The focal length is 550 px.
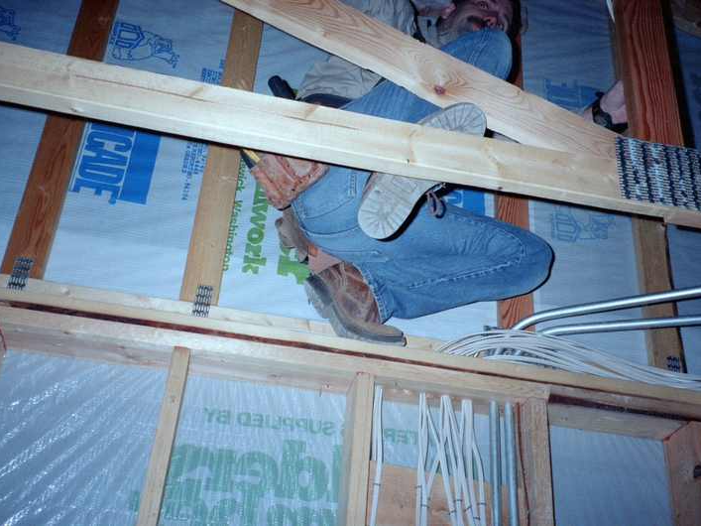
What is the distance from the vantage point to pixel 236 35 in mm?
2237

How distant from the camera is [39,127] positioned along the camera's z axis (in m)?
1.98

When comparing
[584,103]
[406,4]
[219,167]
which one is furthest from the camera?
[584,103]

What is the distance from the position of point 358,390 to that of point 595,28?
2.19m

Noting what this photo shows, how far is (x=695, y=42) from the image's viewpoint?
2704mm

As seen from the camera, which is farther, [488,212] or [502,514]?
[488,212]

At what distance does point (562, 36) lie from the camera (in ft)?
8.47

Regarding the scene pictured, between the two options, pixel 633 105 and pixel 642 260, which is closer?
pixel 633 105

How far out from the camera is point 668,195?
1277 mm

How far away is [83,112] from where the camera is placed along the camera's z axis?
3.68ft

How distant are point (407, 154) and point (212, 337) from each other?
818 millimetres

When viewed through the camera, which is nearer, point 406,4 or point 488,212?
point 406,4

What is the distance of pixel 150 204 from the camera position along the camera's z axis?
1.94m

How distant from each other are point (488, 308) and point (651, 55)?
0.96 metres

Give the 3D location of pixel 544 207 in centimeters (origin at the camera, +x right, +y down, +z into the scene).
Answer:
(80, -23, 224)

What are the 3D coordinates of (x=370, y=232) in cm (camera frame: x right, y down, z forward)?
(5, -7, 134)

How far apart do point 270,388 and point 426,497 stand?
22.6 inches

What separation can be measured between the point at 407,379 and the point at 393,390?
10 cm

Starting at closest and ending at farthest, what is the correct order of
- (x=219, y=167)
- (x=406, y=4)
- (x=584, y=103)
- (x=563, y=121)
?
(x=563, y=121), (x=406, y=4), (x=219, y=167), (x=584, y=103)

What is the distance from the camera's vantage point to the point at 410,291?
1.76 m

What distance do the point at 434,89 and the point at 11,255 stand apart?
1393 millimetres

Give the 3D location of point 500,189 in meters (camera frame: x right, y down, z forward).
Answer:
(0.34, -0.17, 1.22)

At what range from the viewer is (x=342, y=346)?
165cm
